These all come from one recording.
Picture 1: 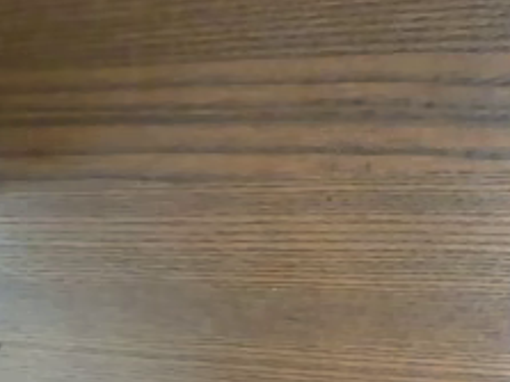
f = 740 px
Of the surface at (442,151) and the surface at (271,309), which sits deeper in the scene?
the surface at (271,309)

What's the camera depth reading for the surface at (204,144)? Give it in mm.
219 mm

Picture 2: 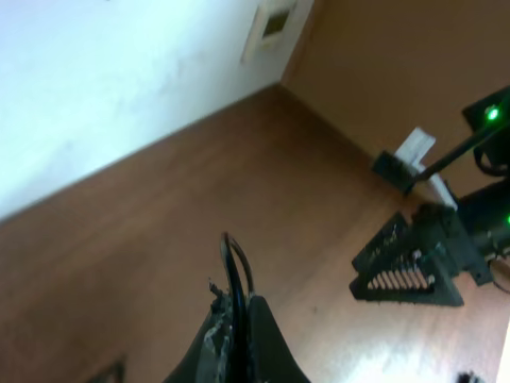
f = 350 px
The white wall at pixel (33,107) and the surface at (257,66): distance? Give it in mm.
561 mm

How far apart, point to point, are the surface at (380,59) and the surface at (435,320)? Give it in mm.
596 mm

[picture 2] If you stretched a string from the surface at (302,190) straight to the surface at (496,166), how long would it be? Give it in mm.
514 mm

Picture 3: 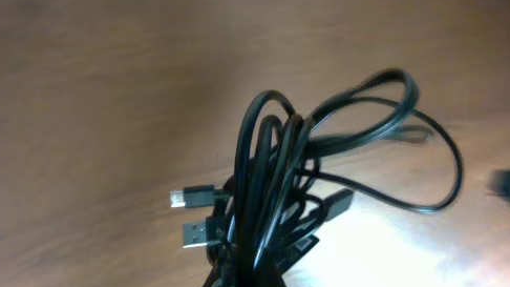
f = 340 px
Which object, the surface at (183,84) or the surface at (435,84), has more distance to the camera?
the surface at (435,84)

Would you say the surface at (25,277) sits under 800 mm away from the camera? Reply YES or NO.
YES

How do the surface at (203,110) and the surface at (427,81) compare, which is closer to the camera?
the surface at (203,110)

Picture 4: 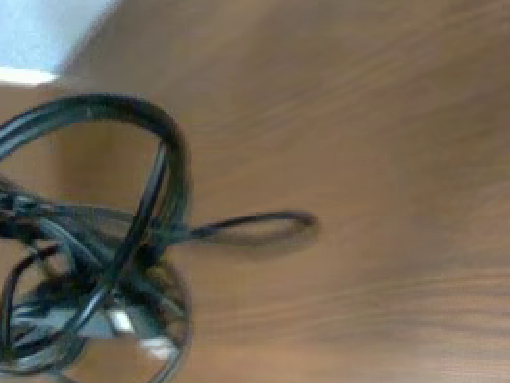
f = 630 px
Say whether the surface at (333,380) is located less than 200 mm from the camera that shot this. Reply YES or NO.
NO

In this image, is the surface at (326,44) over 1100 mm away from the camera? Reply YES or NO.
NO

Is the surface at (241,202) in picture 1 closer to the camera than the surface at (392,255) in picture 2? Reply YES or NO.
YES

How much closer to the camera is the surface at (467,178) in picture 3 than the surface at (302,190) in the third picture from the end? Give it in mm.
259 mm

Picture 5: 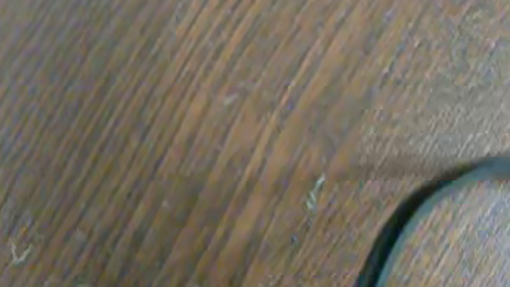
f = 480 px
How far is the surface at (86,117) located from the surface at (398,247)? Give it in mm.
79 mm

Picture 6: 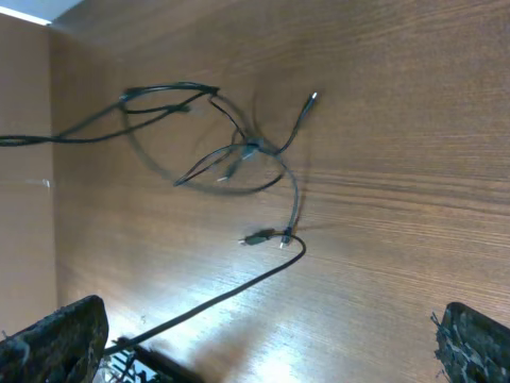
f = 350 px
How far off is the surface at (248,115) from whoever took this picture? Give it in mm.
480 mm

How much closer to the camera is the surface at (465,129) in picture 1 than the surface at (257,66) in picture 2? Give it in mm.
678 mm

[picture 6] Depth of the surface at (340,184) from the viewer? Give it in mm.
387 mm

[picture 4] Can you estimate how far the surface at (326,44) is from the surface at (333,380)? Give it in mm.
251 mm

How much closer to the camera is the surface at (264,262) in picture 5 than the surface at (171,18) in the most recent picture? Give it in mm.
486 mm

